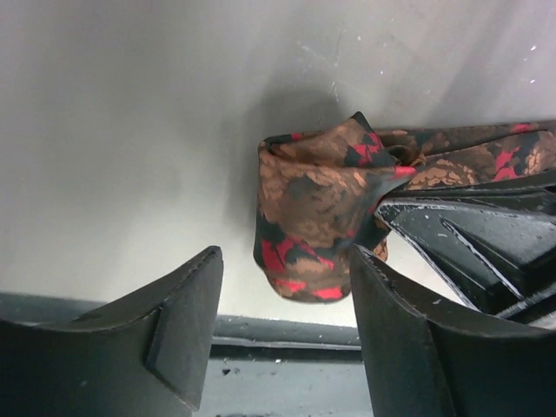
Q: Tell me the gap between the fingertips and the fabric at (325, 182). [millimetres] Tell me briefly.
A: My estimate: 36 mm.
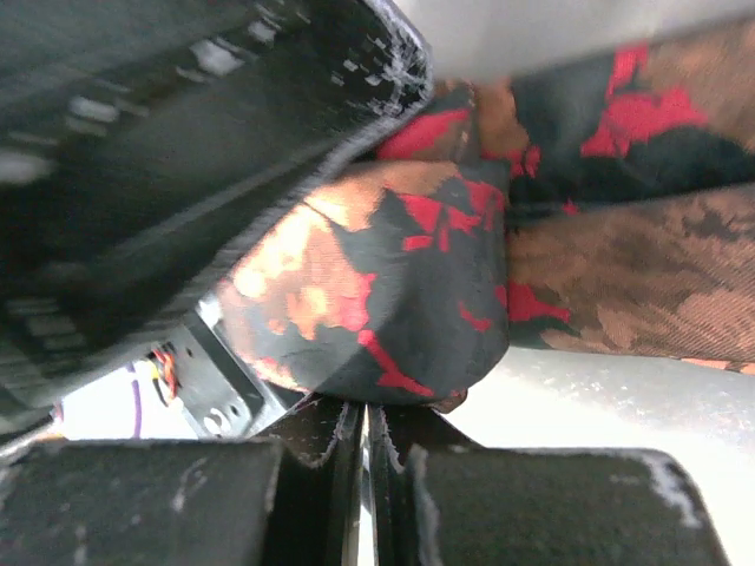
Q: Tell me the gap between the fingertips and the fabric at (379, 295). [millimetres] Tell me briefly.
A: My estimate: 68 mm.
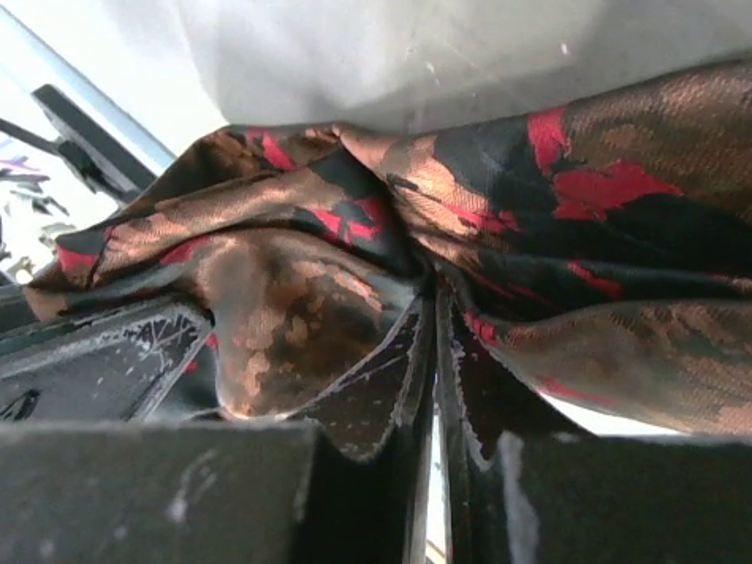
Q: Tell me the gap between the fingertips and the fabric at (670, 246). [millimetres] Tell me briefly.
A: My estimate: 78 mm.
